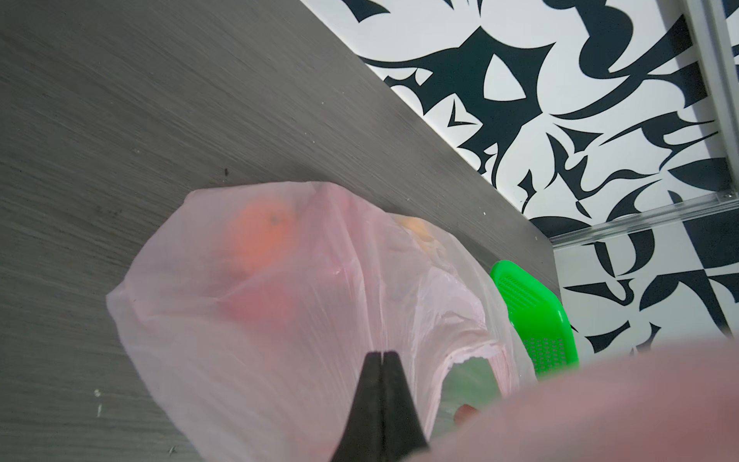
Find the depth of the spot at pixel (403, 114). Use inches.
20.7 inches.
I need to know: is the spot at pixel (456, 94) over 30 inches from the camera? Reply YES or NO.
NO.
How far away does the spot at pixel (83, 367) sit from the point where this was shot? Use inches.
7.6 inches.
